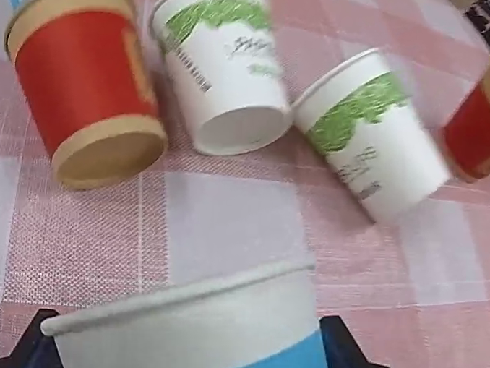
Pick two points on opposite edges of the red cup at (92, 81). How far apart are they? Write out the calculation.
Actual size ≈ 5.7 cm
Opposite edges: (29, 106), (143, 62)
Apparent size = sqrt((143 - 29)^2 + (106 - 62)^2) = 122 px
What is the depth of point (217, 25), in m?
0.216
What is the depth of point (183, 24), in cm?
22.3
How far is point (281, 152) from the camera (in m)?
0.264
